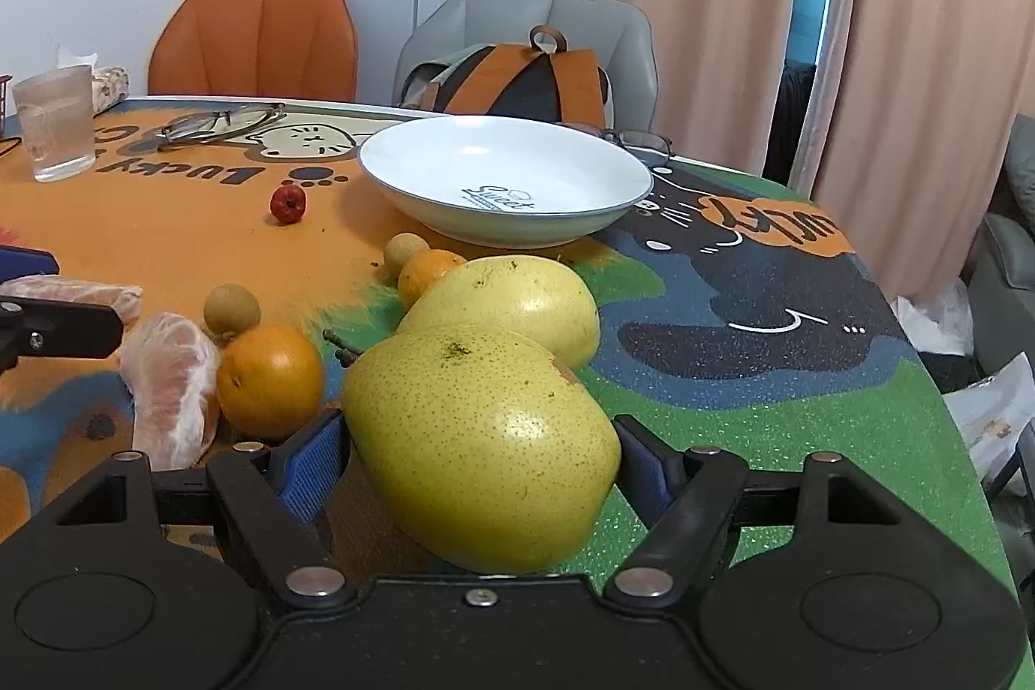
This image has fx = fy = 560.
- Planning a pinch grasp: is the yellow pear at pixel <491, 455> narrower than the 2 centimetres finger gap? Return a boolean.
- False
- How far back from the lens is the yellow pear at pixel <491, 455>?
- 10.3 centimetres.
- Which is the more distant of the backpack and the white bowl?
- The backpack.
